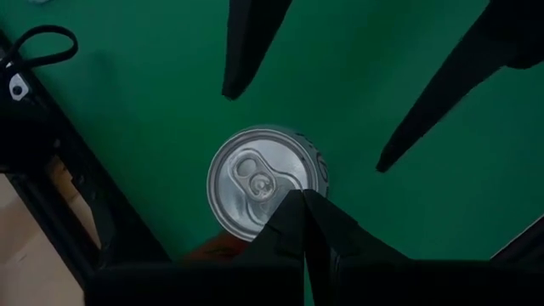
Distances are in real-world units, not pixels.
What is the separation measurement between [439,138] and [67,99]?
0.365 metres

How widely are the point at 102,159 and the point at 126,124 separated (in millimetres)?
43

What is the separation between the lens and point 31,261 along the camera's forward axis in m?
0.274

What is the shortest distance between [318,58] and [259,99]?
0.066m

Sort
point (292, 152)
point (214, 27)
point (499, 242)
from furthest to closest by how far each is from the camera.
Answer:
point (214, 27) > point (499, 242) > point (292, 152)

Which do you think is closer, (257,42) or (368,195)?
(257,42)

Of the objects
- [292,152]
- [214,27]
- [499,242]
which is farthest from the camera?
[214,27]

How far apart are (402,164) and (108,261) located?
25.1 centimetres

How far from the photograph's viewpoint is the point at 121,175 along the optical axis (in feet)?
0.888

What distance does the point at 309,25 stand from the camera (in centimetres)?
25.9

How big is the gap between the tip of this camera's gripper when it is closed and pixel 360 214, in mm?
150

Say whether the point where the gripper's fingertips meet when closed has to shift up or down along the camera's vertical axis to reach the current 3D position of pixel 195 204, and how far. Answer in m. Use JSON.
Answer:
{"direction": "down", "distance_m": 0.027}

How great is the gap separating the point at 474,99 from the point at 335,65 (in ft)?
0.406

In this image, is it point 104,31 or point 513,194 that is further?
point 104,31

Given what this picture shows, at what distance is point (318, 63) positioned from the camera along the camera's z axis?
0.255 metres

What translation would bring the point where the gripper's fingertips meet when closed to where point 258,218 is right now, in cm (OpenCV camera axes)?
(-1.7, 1.0, 2.0)

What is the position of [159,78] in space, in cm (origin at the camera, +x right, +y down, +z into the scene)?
(-11.4, -7.7, 27.4)

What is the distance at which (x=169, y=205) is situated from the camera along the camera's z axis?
0.861 ft

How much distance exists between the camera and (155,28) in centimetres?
27.8

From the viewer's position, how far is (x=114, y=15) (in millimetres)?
285

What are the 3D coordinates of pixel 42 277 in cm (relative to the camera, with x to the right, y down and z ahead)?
(-23.2, 12.2, 27.2)

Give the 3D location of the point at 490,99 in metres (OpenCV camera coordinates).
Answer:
(0.187, -0.049, 0.235)

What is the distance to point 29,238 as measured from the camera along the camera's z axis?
27.6cm

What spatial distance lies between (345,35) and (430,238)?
19.5 cm

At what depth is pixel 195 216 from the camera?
25.9cm

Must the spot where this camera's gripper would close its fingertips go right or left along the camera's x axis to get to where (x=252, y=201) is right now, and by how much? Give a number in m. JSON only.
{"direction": "left", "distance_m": 0.021}

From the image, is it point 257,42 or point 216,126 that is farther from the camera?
point 216,126
